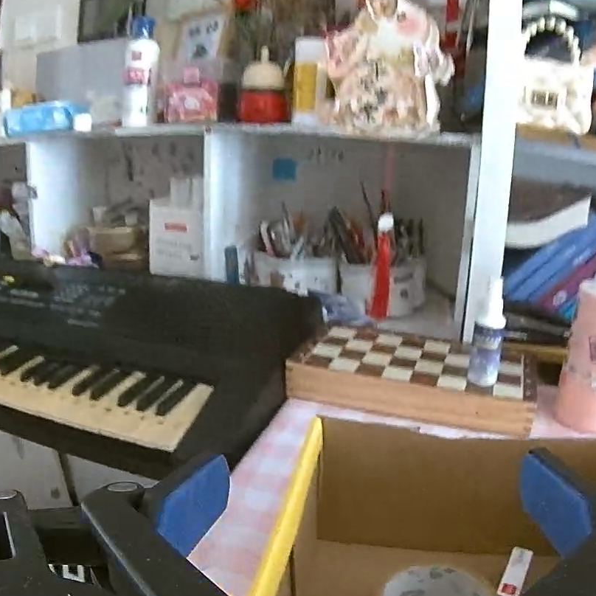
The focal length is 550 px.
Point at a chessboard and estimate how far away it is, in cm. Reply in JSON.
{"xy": [368, 369], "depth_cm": 60.1}
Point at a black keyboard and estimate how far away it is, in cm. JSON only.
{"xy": [135, 373], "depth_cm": 59.9}
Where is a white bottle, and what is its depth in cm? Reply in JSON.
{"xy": [143, 53], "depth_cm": 73.6}
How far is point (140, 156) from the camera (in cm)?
100.5
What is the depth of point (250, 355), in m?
0.628
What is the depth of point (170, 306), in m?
0.717
